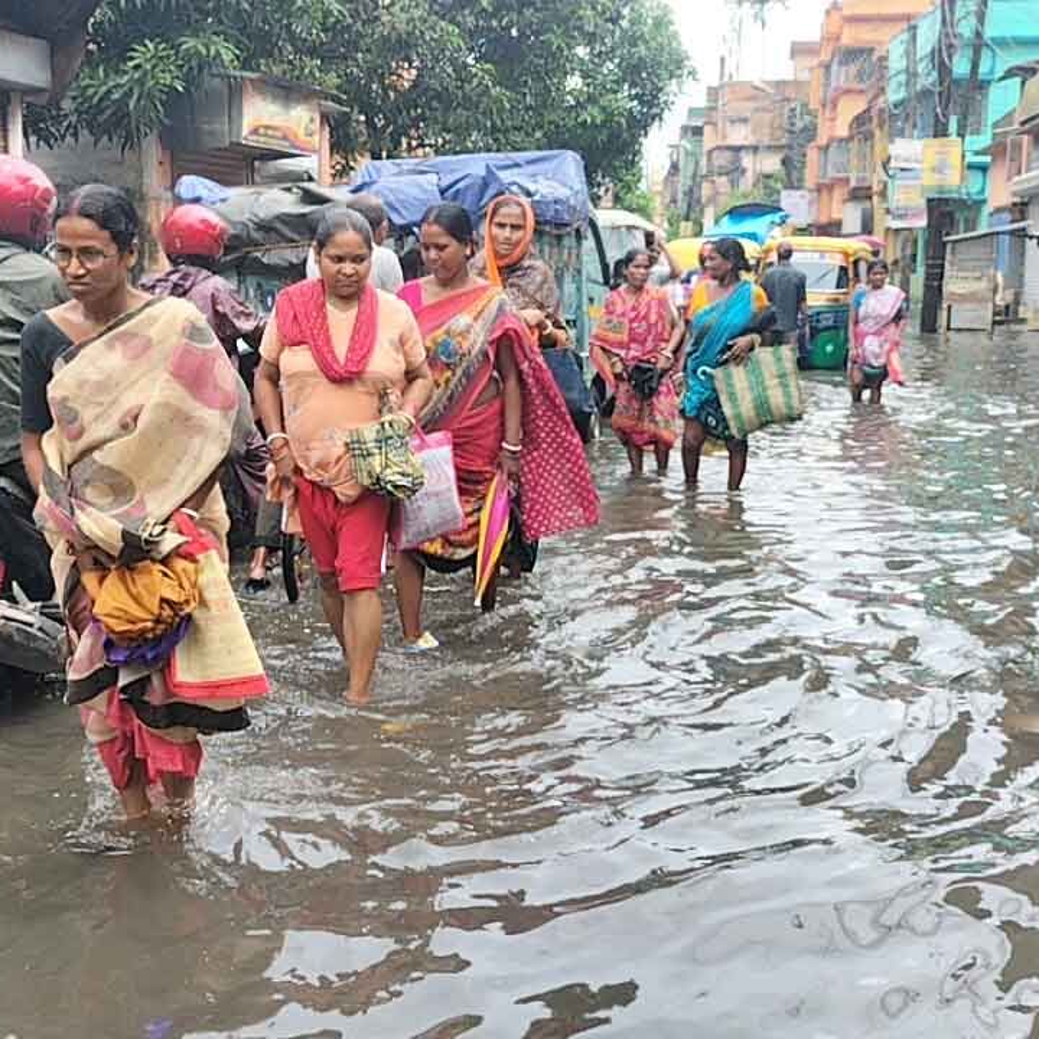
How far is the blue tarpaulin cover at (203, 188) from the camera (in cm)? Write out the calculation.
Edge pixels: (172, 188), (228, 192)
True size ≈ 35.1 cm
Size in pixels = √((228 − 172)² + (192 − 188)²) = 56 px
Focal length ≈ 1660 px
Distance from the camera = focal length × true size / size in pixels = 1660 × 35.1 / 56 = 1040.5 cm
